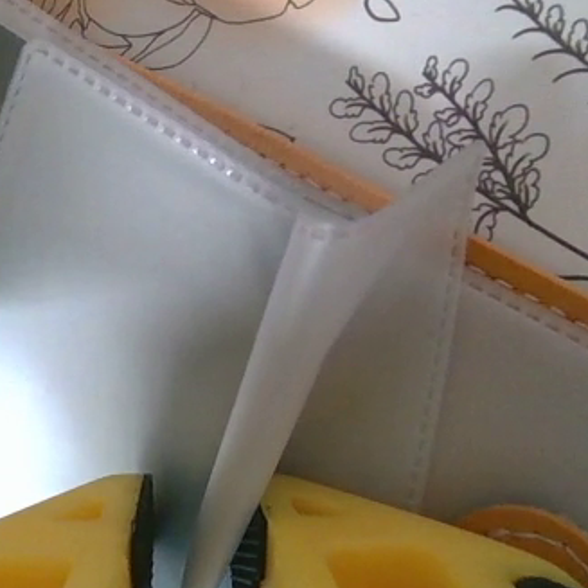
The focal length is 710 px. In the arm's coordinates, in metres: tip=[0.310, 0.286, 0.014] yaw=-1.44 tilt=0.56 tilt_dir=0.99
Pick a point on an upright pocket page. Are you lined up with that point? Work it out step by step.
Upright pocket page: at (333, 347)
Where the gripper would land: (203, 504)
Error right in the image ≈ 0.019 m
Error up in the image ≈ 0.024 m
Image right, in the arm's axes = (cos(yaw), sin(yaw)) = (cos(-1.44), sin(-1.44)) = (0.130, -0.991)
Image up, in the arm's axes = (-sin(yaw), cos(yaw)) = (0.991, 0.130)
Move = error right × image right + error up × image up = 0.019 × (0.130, -0.991) + 0.024 × (0.991, 0.130) = (0.026, -0.016) m
Goal = tip + move = (0.310, 0.286) + (0.026, -0.016) = (0.336, 0.270) m
Distance to move = √(0.026² + (-0.016)²) = 0.031 m
Lined up (within 0.02 m)? 0.031 ≥ 0.02, so no
